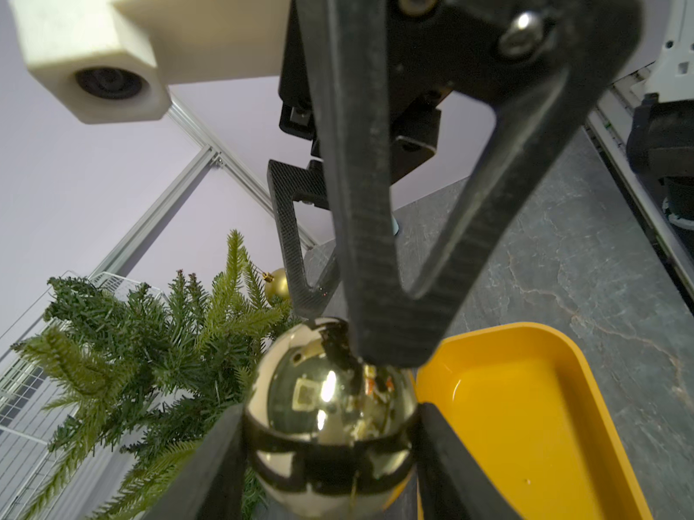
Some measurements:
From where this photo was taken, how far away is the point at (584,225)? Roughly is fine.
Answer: 17 inches
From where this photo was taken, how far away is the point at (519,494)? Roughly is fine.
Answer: 12 inches
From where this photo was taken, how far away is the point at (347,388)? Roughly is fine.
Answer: 3 inches
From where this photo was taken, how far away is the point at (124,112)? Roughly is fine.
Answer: 3 inches
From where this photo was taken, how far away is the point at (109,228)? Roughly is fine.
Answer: 22 inches
